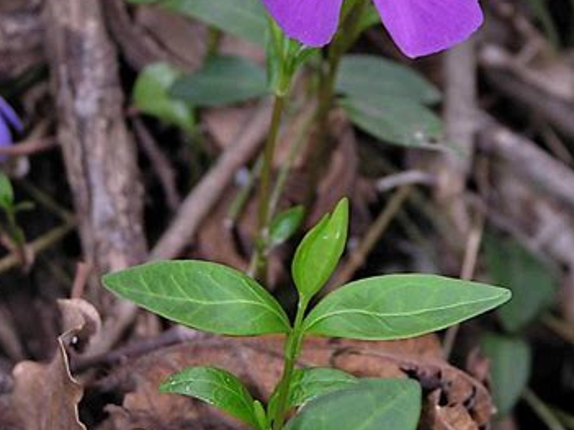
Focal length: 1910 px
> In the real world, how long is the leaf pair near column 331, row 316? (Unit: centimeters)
I'd guess 4.2 cm.
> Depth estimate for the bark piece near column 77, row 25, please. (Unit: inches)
The depth is 10.8 in.
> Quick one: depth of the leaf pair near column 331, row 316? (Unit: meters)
Around 0.205 m.
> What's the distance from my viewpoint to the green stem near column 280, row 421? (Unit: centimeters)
Close to 20.8 cm.
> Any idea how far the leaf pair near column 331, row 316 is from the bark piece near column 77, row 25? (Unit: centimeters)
Just about 8.6 cm.
